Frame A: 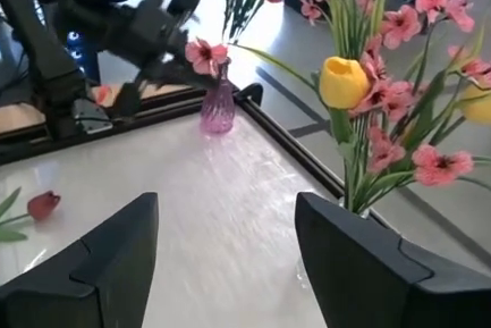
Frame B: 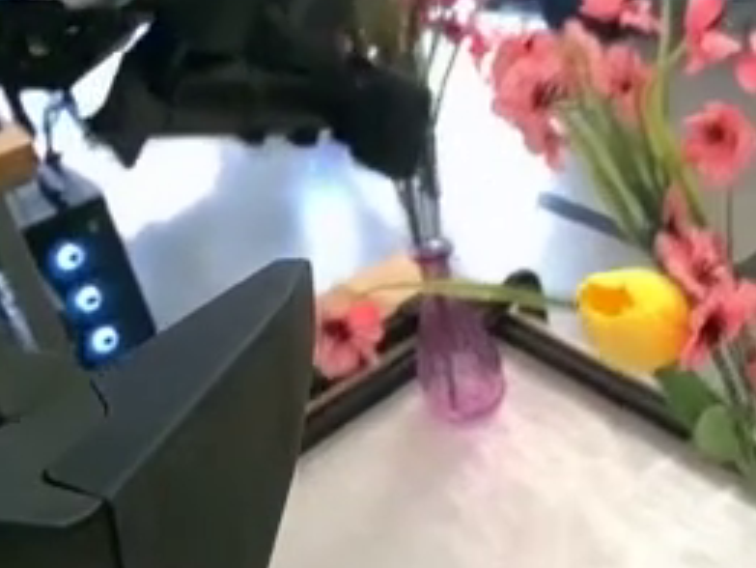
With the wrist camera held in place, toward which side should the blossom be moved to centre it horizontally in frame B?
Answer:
left
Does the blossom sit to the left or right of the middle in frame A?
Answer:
right
